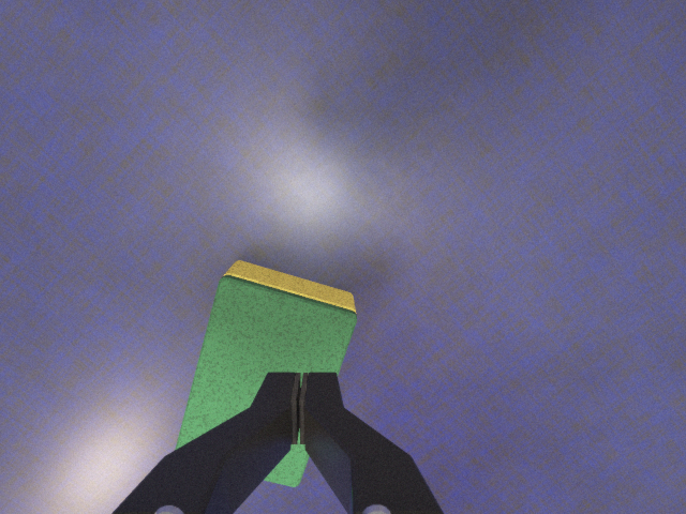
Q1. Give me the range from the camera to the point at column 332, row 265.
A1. 223 millimeters.

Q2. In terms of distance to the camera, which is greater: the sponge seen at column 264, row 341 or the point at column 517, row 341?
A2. The point at column 517, row 341.

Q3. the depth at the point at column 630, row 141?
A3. 212 millimeters.

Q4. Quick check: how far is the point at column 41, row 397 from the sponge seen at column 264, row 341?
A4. 147 millimeters.

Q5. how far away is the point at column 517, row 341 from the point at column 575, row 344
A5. 35 millimeters.

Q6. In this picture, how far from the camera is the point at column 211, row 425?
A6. 207 millimeters.

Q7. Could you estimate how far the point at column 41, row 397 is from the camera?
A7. 237 millimeters.

